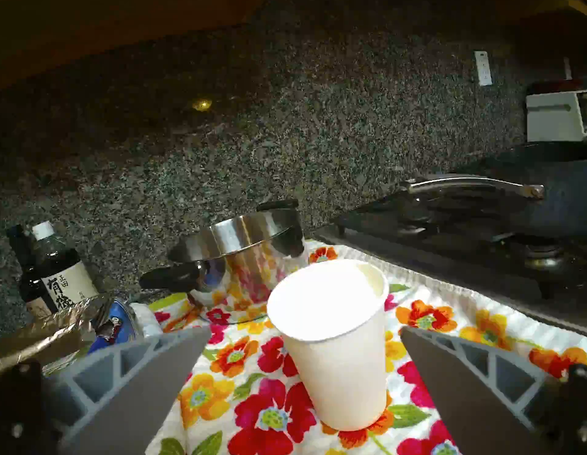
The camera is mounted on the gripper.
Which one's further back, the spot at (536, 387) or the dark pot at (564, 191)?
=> The dark pot at (564, 191), I'd say.
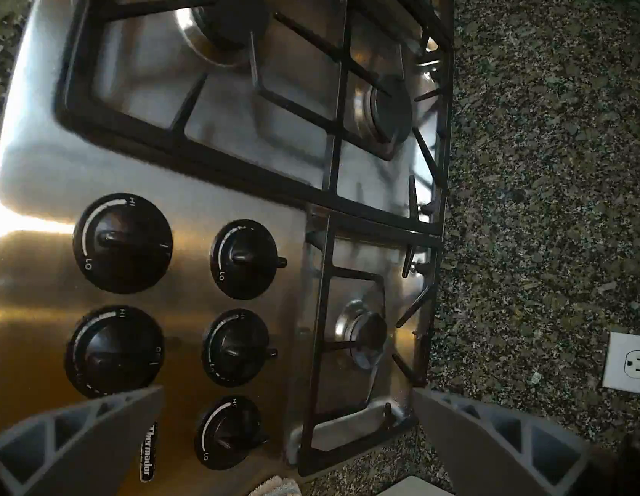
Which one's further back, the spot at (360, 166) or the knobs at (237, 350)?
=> The spot at (360, 166), I'd say.
